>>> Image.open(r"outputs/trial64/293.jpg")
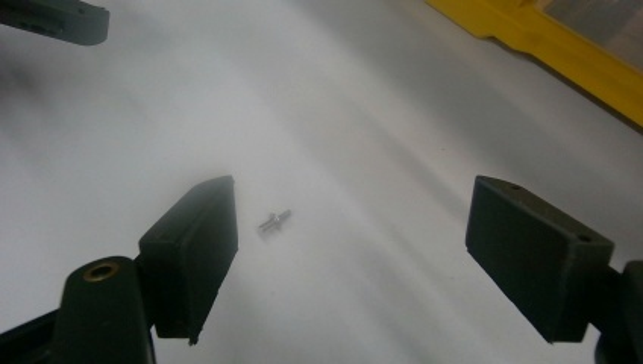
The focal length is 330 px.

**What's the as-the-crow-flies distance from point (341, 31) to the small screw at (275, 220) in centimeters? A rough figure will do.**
14

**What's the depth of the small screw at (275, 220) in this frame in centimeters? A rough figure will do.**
17

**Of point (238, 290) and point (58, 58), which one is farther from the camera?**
point (58, 58)

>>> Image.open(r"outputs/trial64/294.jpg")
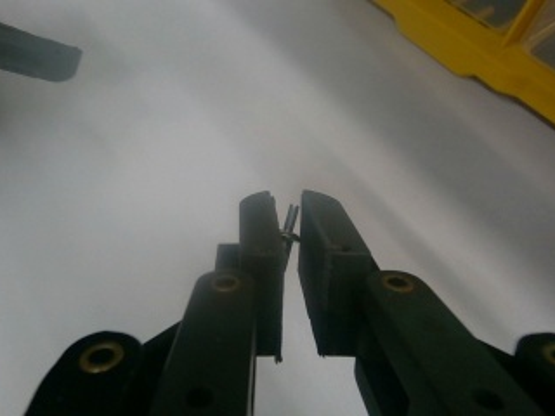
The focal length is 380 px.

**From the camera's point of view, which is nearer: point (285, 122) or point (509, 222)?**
point (509, 222)

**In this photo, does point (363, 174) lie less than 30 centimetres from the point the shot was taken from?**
Yes

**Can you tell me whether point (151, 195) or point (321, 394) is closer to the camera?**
point (321, 394)

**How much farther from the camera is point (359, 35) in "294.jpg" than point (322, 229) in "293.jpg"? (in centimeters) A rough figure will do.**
8

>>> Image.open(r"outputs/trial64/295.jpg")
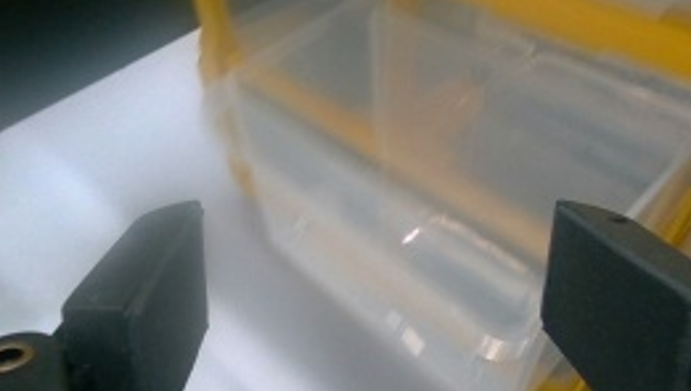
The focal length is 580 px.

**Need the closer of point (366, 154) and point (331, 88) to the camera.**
point (331, 88)

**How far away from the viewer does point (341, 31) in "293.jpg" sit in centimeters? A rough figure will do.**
22

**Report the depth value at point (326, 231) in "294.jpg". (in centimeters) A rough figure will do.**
8

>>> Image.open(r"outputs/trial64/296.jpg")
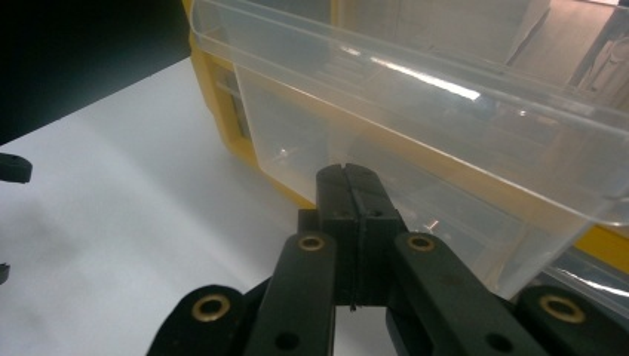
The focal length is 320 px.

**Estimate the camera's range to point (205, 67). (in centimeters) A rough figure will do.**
26

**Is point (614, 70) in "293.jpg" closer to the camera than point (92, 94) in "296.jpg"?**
Yes

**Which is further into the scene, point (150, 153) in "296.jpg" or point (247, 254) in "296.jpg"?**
point (150, 153) in "296.jpg"

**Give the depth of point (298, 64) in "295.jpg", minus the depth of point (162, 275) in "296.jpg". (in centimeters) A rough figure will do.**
-5

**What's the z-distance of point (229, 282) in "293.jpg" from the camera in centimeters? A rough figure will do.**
16

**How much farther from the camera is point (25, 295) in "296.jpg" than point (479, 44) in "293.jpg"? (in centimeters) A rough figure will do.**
4

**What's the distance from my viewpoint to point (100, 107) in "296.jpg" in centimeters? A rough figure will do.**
40

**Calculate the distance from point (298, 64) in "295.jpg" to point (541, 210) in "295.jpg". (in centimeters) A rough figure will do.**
11

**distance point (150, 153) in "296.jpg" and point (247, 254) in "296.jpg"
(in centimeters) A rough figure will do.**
17

